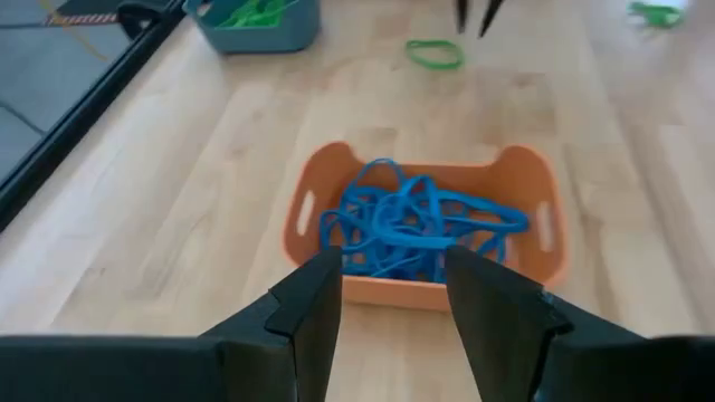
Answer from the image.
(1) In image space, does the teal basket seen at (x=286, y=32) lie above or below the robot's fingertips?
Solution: Above.
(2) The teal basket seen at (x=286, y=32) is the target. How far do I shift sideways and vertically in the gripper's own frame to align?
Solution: Left: 9.7 centimetres, up: 10.0 centimetres.
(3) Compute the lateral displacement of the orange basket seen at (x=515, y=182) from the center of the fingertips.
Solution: Right: 9.1 centimetres.
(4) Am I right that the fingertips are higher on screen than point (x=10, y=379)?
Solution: Yes.
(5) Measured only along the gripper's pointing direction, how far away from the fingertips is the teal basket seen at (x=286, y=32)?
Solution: About 36.3 centimetres.
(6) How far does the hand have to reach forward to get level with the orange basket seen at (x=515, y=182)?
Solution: About 13.2 centimetres.
